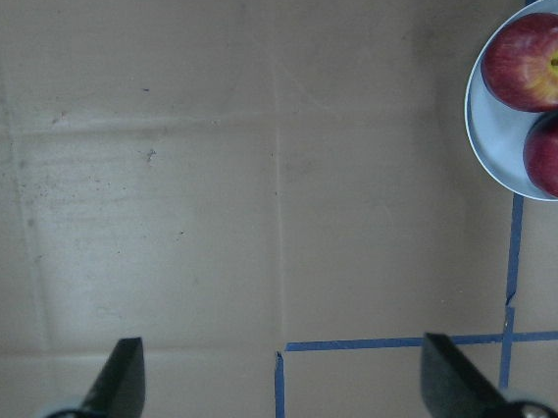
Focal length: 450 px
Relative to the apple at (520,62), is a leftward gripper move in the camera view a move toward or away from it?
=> Away from.
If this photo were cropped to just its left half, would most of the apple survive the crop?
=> No.
